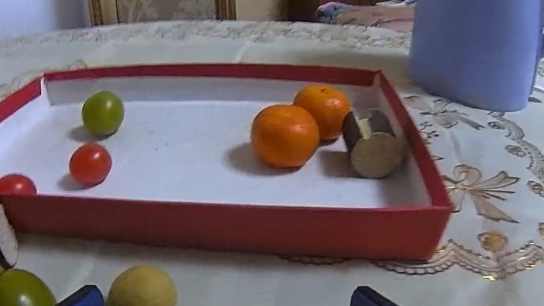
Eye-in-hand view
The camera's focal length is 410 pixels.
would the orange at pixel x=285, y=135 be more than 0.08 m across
Nope

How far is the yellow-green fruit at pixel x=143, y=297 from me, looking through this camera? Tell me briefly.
0.155 m from the camera.

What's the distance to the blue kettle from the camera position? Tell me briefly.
Looks like 0.318 m.

